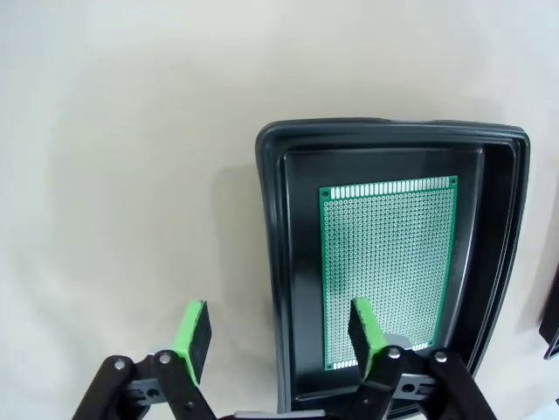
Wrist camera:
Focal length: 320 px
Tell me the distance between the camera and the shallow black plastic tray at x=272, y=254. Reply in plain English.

The shallow black plastic tray at x=272, y=254 appears at a camera distance of 12.4cm.

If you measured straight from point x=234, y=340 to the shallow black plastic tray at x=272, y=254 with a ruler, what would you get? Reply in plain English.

A straight line from point x=234, y=340 to the shallow black plastic tray at x=272, y=254 would be 8.1cm long.

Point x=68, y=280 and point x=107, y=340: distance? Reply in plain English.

From point x=68, y=280 to point x=107, y=340 it is 4.7cm.

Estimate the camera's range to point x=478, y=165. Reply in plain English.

From where the picture was taken, point x=478, y=165 is about 15.1cm away.

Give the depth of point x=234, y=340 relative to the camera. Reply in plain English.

The camera is separated from point x=234, y=340 by 17.4cm.

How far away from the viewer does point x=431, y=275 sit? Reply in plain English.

Measured from the camera, point x=431, y=275 is 17.1cm away.

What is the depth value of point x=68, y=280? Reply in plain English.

From where the picture was taken, point x=68, y=280 is about 15.4cm away.

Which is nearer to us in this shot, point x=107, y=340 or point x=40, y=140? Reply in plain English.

Of point x=107, y=340 and point x=40, y=140, the shallower in depth is point x=40, y=140.

